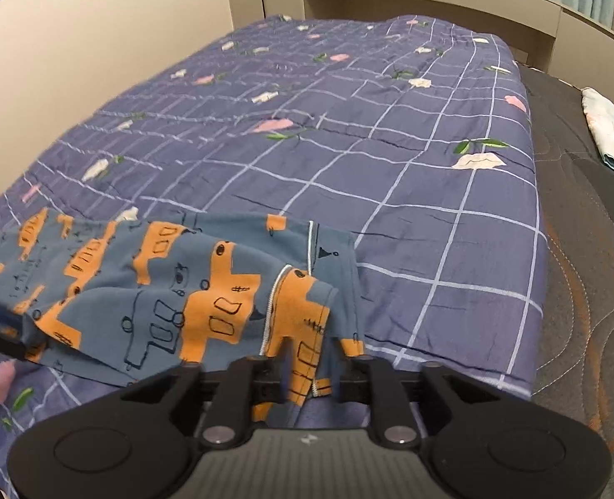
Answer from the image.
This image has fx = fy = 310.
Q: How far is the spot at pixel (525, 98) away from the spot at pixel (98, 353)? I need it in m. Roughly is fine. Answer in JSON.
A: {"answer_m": 0.63}
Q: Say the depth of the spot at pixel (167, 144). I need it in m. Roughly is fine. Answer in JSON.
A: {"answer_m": 0.39}
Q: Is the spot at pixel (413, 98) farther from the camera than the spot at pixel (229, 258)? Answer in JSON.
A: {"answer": true}
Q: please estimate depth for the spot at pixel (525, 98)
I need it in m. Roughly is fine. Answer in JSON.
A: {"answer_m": 0.37}
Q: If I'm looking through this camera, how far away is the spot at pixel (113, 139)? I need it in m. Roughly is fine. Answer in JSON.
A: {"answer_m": 0.45}
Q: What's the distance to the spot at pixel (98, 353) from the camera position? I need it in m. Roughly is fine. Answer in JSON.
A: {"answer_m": 0.17}
